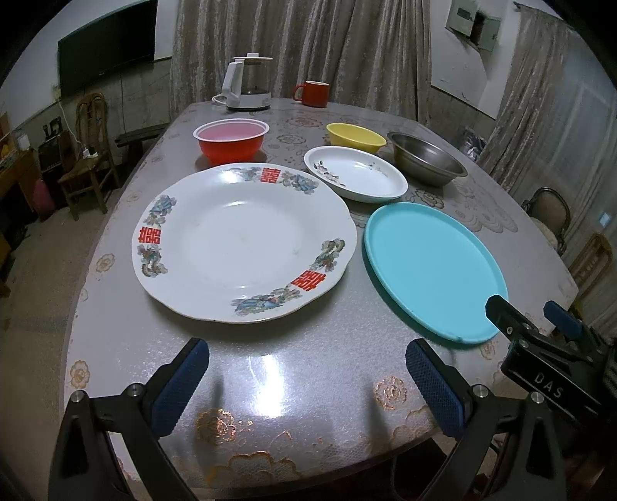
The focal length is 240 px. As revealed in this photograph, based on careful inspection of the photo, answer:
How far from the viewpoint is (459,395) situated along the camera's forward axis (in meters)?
0.06

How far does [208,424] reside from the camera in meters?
0.12

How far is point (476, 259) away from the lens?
0.26 metres

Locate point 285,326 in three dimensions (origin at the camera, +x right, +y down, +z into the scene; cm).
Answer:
(-1.6, 4.4, 17.6)

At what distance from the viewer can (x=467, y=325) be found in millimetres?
192

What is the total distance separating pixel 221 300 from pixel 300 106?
722 millimetres

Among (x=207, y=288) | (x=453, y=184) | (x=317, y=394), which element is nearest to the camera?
(x=317, y=394)

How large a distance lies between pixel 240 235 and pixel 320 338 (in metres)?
0.12

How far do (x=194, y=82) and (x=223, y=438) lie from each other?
2.04m

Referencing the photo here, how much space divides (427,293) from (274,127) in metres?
0.47

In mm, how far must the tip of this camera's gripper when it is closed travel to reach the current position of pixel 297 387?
50

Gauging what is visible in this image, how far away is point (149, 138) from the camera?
1.25 m

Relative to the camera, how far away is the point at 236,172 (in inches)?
9.75

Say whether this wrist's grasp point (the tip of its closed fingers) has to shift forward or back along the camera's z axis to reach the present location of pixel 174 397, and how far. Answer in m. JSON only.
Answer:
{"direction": "back", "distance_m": 0.059}

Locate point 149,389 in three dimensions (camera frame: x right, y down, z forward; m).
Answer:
(-0.057, 0.044, 0.064)

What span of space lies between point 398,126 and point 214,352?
0.85 m

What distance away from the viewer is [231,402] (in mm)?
133

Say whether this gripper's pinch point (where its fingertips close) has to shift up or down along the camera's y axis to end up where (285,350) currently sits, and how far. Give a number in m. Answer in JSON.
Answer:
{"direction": "down", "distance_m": 0.024}

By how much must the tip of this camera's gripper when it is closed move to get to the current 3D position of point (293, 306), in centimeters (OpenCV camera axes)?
(-0.8, -1.1, 1.3)

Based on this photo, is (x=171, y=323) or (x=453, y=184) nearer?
(x=171, y=323)

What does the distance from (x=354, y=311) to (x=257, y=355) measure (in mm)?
87

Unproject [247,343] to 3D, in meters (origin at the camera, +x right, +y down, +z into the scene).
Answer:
(-0.043, 0.055, 0.163)

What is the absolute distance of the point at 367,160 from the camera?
35.8cm

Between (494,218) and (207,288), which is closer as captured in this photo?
(207,288)

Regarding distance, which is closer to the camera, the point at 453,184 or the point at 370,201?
the point at 370,201

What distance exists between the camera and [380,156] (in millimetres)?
432

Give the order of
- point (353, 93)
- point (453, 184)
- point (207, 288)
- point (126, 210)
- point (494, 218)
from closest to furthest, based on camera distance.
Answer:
1. point (207, 288)
2. point (126, 210)
3. point (494, 218)
4. point (453, 184)
5. point (353, 93)
